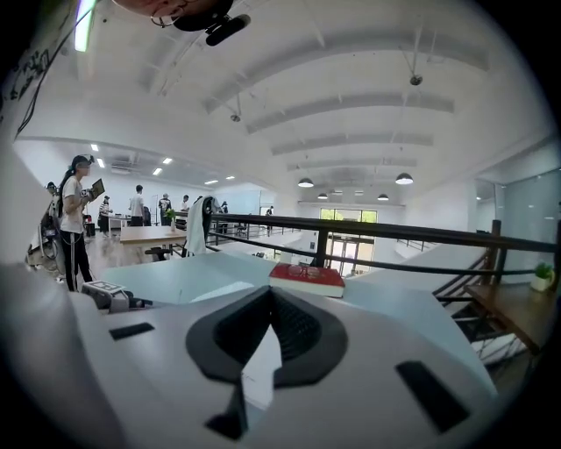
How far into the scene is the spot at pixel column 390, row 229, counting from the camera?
58.5 centimetres
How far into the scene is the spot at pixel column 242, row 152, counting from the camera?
416.4 centimetres
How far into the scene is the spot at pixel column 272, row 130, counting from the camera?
394.9 centimetres
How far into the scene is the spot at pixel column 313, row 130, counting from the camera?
375.7 centimetres
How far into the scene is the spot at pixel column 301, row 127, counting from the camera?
369.6 centimetres
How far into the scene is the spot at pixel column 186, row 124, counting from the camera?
249.8 centimetres
